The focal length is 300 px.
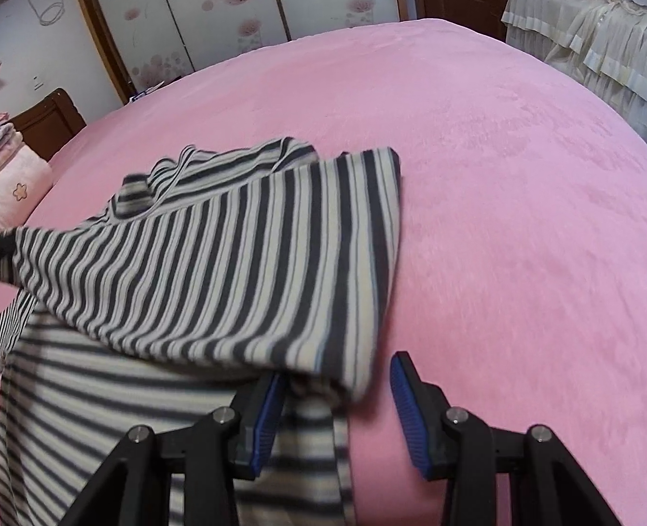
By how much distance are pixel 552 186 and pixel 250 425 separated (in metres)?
0.231

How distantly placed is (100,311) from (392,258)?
214 mm

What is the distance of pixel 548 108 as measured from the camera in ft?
0.766

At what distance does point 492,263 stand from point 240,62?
3.579ft

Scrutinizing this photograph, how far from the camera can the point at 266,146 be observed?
0.239 m

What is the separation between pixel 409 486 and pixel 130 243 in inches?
10.18

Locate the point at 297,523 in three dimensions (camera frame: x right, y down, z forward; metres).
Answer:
(-0.012, 0.105, 0.085)

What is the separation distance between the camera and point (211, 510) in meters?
0.042

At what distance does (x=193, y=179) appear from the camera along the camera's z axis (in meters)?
0.255

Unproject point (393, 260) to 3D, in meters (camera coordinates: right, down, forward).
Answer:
(0.035, -0.001, 0.146)

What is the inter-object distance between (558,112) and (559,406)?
0.320 meters

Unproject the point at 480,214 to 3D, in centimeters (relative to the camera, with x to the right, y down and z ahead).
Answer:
(9.5, -3.1, 16.2)

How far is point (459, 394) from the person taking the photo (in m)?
0.106

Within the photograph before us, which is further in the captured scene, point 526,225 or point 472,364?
point 526,225

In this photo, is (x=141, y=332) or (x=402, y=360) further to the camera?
(x=141, y=332)

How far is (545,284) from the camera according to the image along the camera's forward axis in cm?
12.3

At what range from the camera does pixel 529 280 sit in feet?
0.417

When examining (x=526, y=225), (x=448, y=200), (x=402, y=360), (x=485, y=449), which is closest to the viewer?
(x=485, y=449)

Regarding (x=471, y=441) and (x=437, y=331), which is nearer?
(x=471, y=441)

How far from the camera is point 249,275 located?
16.0 cm

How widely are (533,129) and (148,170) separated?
1.552 ft

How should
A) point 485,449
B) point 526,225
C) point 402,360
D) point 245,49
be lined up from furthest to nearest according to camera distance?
point 245,49
point 526,225
point 402,360
point 485,449

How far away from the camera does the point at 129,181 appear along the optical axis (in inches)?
10.03
